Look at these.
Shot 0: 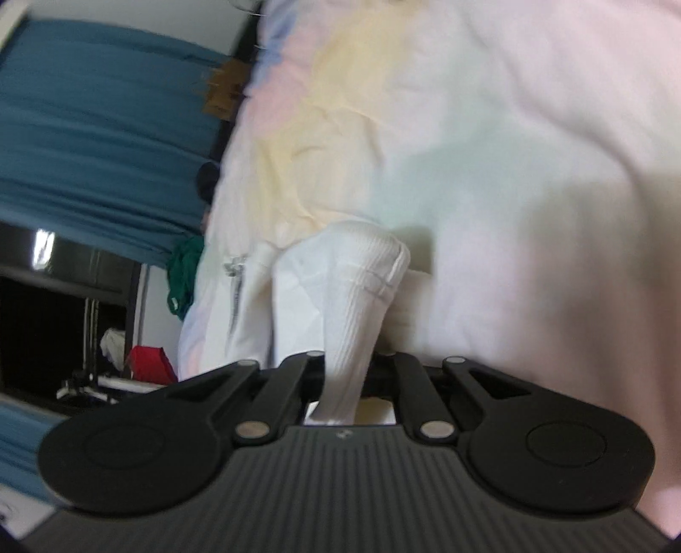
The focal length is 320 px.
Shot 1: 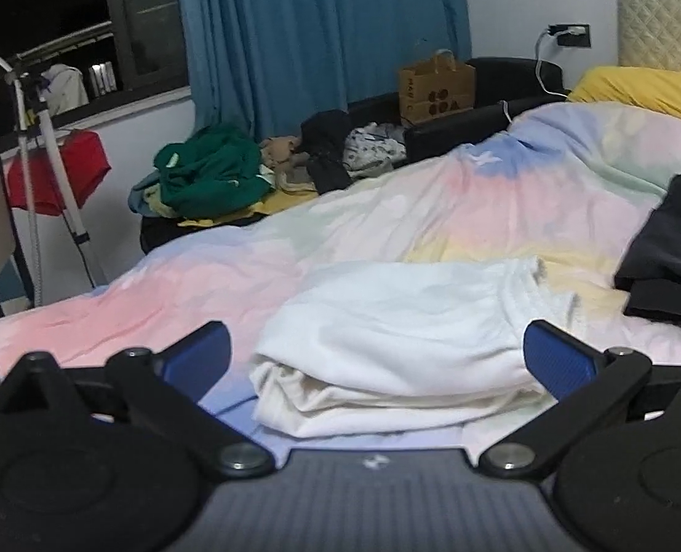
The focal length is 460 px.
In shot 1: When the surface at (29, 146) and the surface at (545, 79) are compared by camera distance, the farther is the surface at (545, 79).
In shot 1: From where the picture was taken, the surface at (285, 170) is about 1.625 m away.
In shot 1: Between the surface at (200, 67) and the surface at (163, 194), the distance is 0.576 m.
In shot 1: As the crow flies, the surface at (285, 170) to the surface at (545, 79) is 1.051 m.
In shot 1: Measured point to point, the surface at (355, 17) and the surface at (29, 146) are 1.397 m apart.
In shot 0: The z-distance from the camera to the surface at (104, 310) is 1.513 m.
